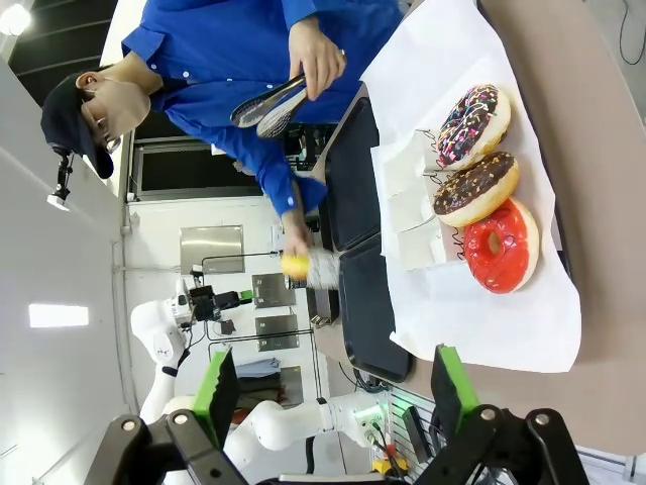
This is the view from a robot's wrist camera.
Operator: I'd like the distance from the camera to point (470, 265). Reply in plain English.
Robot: Measured from the camera, point (470, 265) is 349mm away.
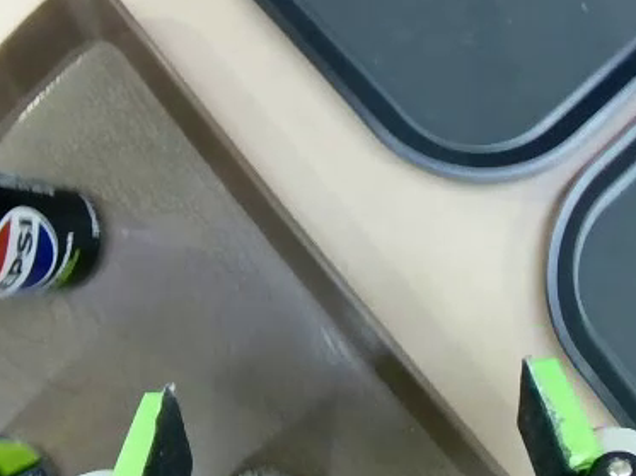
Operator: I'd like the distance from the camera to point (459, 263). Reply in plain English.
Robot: Measured from the camera, point (459, 263) is 252mm away.
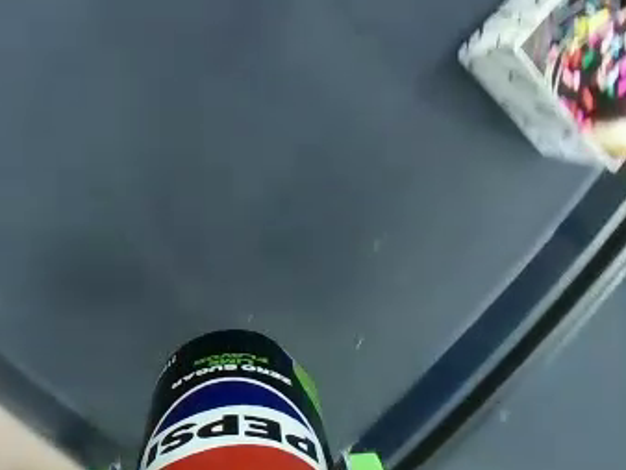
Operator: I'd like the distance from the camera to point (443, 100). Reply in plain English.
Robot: Measured from the camera, point (443, 100) is 243mm away.
